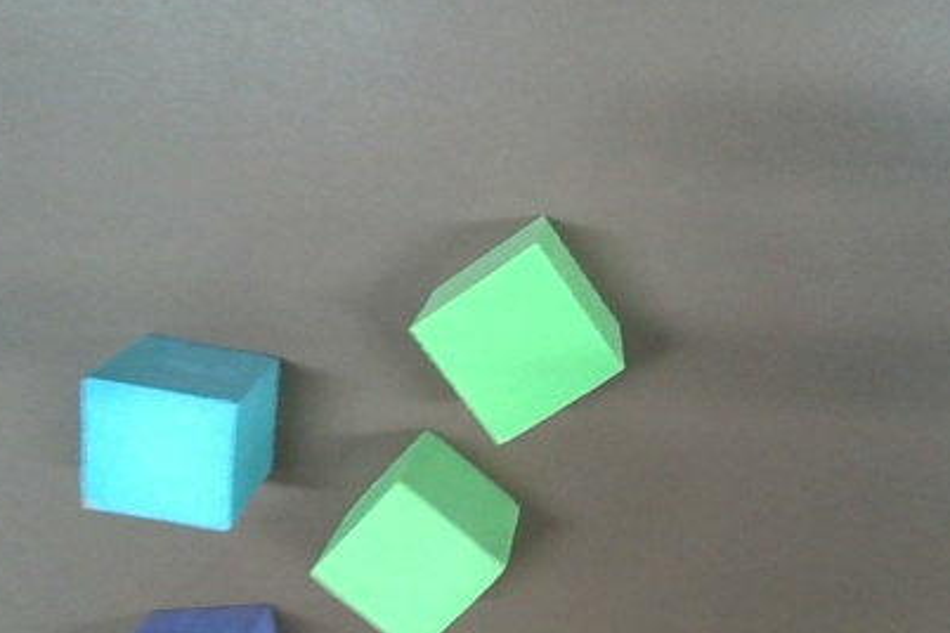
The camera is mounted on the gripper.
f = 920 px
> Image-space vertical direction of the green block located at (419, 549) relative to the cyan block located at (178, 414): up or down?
down
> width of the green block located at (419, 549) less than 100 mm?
Yes.
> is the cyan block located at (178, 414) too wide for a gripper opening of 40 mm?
Yes.
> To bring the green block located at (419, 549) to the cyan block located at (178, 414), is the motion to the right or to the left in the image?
left
